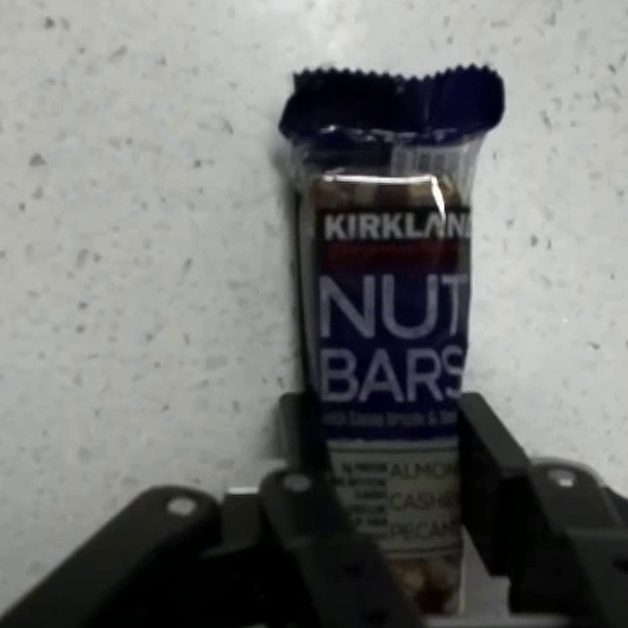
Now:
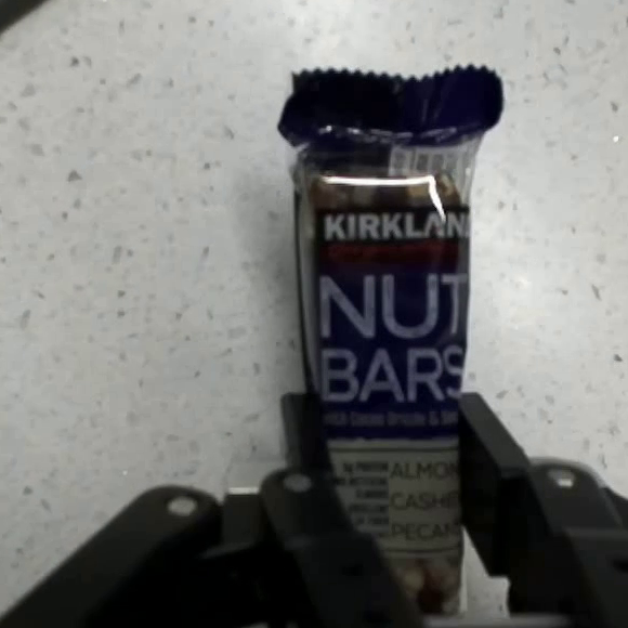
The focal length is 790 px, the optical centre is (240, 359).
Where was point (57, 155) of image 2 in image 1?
[19, 133]
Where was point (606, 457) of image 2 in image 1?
hidden
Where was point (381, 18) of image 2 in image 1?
[416, 10]
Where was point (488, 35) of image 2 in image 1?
[537, 41]
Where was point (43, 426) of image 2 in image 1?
out of view
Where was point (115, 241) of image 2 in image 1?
[80, 243]
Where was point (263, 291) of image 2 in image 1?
[251, 316]
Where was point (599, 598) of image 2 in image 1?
on the gripper
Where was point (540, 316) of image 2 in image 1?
[564, 371]
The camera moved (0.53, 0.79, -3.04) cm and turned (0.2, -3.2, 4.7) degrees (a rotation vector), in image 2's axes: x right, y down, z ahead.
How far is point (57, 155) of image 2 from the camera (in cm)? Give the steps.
Match in image 1: (19, 133)
Lens distortion: small
Without the rotation = (19, 133) rotated by (-0.2, 3.2, -4.7) degrees = (49, 156)
Disparity in x = 49 − 57 = -8 px, too small to triangulate
Depth ≈ 19.5 cm
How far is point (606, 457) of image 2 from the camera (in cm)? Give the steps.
Match in image 1: hidden, so can't triangulate
Depth ≈ 21.0 cm
